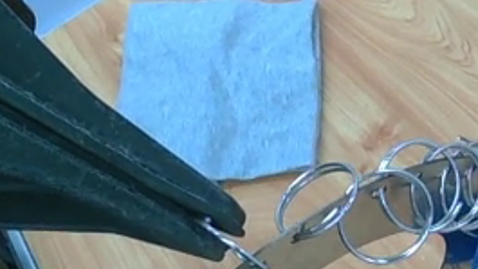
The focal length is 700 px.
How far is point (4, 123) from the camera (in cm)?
13.0
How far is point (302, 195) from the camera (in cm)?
54.3
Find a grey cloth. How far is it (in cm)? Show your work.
Position in the image: (220, 73)
Endpoints: (121, 91), (319, 87)
Apparent size = √((319 - 121)² + (91 - 87)²) = 198 px
True size ≈ 17.6 cm
Distance from the camera = focal length · true size / apparent size = 700 · 17.6 / 198 = 62.2 cm
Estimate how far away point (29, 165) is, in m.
0.13
